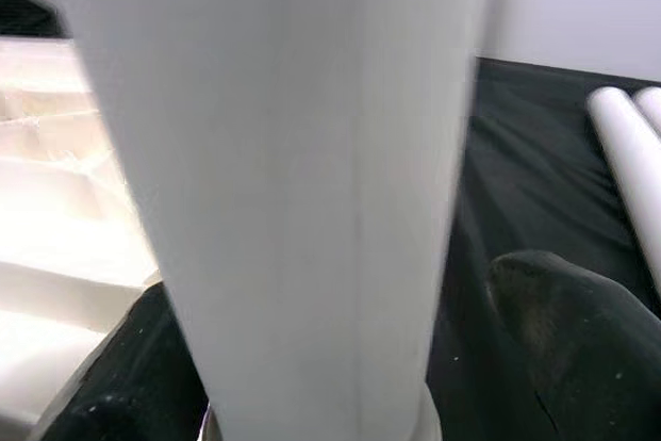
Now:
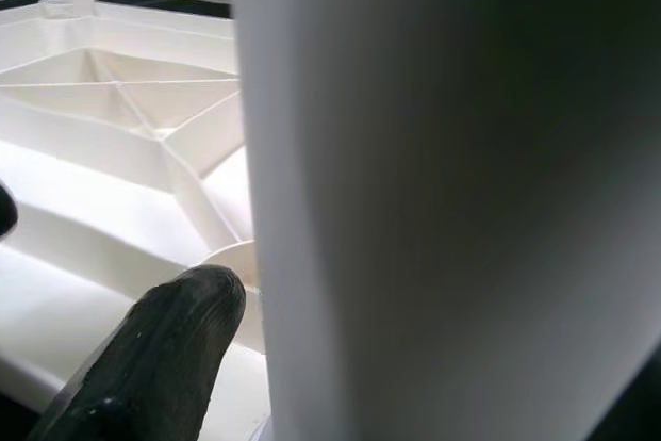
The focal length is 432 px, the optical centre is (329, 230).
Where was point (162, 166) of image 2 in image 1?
[94, 198]
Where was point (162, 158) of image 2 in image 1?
[93, 189]
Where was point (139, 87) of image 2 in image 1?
[58, 121]
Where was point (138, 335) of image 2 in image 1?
on the gripper
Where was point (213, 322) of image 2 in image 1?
on the gripper
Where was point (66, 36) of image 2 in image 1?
out of view
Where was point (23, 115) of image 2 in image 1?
out of view
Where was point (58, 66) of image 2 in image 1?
out of view
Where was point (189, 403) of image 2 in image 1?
on the gripper
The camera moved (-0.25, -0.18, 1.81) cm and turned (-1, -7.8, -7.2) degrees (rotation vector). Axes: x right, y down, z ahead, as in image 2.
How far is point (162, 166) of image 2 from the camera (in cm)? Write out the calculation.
Match in image 1: (94, 198)
Lens distortion: small
Without the rotation = (94, 198) rotated by (1, 7.8, 7.2) degrees = (171, 169)
Disparity in x = 171 − 162 = 9 px, too small to triangulate
Estimated depth ≈ 22.5 cm
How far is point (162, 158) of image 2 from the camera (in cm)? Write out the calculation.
Match in image 1: (93, 189)
Lens distortion: small
Without the rotation = (93, 189) rotated by (1, 7.8, 7.2) degrees = (171, 160)
Disparity in x = 171 − 162 = 9 px, too small to triangulate
Estimated depth ≈ 22.5 cm
